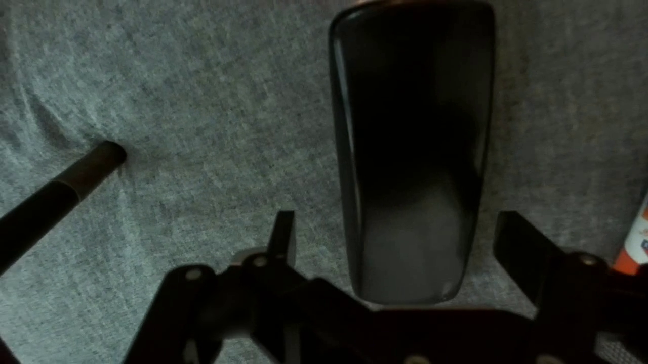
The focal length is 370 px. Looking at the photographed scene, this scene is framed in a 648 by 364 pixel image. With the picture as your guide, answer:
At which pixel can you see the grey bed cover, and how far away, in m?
(228,127), 0.195 m

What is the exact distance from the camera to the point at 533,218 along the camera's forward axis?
180mm

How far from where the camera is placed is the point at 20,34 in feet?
0.729

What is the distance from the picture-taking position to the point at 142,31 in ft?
0.617

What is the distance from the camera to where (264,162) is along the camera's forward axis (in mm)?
196

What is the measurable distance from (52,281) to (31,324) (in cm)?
6.6

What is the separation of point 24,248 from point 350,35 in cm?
19.1

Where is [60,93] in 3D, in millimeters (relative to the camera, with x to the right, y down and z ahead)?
(-161, -55, 226)

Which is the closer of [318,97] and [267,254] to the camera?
[267,254]

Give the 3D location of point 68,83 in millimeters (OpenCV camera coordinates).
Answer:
(-152, -59, 219)

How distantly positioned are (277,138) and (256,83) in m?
0.029

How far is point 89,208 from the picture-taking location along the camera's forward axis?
10.62 inches

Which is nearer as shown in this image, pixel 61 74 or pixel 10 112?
pixel 61 74

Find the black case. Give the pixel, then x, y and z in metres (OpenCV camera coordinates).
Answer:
(413, 162), at (0.036, -0.009, 0.155)

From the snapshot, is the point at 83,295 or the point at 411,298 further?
the point at 83,295

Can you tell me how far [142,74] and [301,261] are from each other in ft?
0.450

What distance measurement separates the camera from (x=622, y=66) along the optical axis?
0.138m

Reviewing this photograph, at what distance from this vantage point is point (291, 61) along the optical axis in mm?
171

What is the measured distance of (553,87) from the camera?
0.147m
